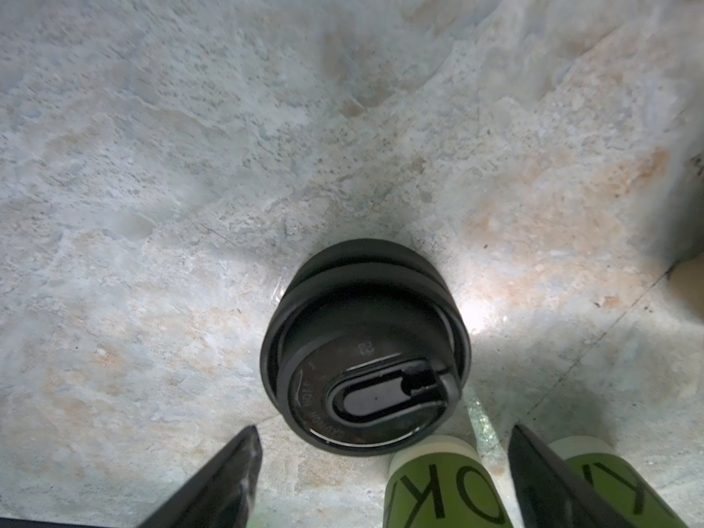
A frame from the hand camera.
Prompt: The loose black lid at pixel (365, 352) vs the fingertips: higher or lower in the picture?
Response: Higher.

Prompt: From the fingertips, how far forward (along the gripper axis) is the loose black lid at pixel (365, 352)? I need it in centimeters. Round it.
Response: Approximately 2 centimeters.

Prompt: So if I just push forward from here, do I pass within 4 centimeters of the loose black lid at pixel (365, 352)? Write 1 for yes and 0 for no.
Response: 1

